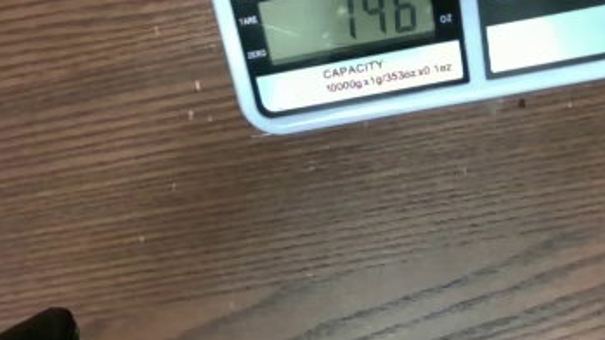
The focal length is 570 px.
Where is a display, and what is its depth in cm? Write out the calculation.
Pixel: (366, 13)
Endpoints: (265, 33), (430, 2)
Span in the image = √((430 - 265)² + (33 - 2)²) = 168 px
Physical span ≈ 5.2 cm
Depth = focal length × physical span / span in the image = 570 × 5.2 / 168 = 17.6 cm
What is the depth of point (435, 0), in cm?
17.1
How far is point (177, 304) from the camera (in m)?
0.214
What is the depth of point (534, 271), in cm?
21.0
